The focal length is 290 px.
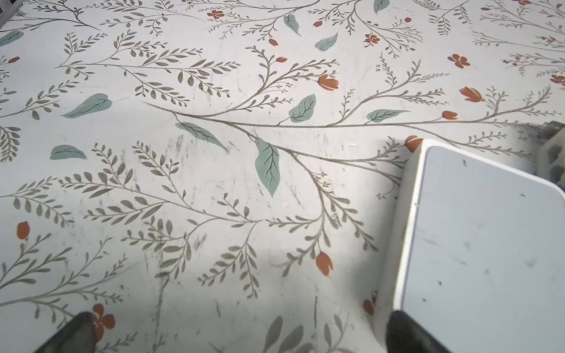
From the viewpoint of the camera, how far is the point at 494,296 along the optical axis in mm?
134

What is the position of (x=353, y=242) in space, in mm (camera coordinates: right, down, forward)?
(35, 31, 160)

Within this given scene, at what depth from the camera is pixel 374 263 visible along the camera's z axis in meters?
0.15

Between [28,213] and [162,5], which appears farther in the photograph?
[162,5]

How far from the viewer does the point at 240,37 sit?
0.25m

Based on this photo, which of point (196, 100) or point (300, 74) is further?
point (300, 74)

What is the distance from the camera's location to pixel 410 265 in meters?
0.13

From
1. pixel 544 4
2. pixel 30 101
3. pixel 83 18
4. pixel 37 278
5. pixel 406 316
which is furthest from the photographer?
pixel 544 4

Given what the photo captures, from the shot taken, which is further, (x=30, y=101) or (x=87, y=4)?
(x=87, y=4)

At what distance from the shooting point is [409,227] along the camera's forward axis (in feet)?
0.47

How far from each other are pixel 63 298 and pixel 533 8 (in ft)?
1.49

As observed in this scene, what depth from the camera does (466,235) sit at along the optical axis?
14.7 centimetres

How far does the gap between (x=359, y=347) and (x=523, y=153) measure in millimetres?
166

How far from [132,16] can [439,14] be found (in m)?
0.29

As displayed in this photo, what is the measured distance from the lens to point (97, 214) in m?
0.15

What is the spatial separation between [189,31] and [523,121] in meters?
0.26

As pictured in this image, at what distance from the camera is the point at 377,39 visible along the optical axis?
26.7 cm

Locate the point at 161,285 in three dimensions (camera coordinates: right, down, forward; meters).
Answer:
(-0.058, 0.048, 0.134)

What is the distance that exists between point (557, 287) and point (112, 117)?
244mm

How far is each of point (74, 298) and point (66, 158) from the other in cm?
8.1

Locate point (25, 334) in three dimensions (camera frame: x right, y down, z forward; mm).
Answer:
(-111, 64, 114)

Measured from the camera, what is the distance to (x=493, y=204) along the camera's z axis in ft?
0.52

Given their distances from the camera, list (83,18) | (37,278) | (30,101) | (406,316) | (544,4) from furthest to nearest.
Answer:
1. (544,4)
2. (83,18)
3. (30,101)
4. (37,278)
5. (406,316)
